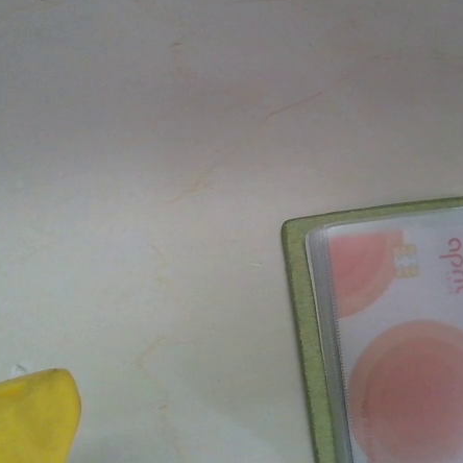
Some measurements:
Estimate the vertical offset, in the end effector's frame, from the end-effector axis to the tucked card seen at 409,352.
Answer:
down: 2.6 centimetres
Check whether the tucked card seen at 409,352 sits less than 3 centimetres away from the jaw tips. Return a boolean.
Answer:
false
